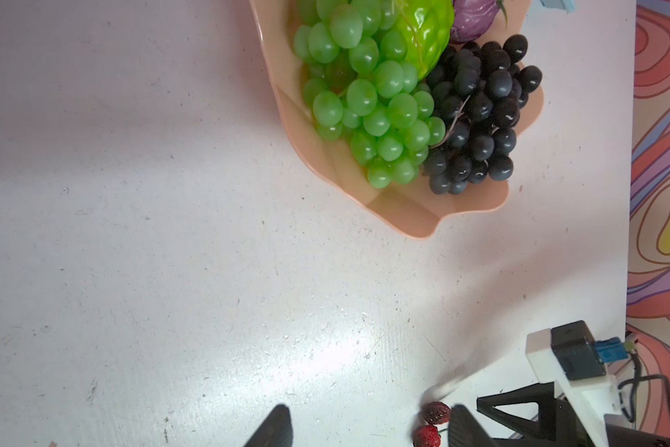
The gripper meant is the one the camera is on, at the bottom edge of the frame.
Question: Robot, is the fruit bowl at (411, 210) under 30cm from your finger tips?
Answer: Yep.

